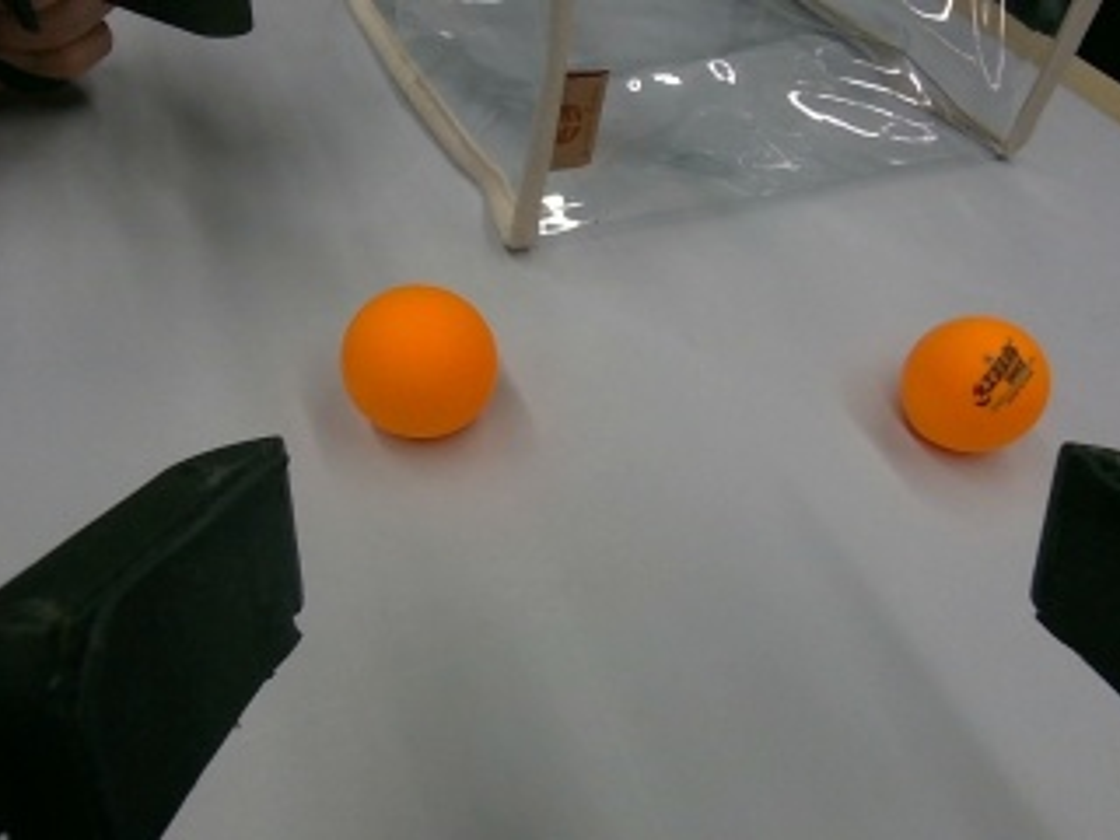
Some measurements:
Operator: If I add a logo on one half, which half keeps it off the part of the bag near (866, 99), left or right?
Robot: left
Operator: If this photo were cropped to just its right half, would most of the bag near (866, 99) survive the crop?
Robot: yes
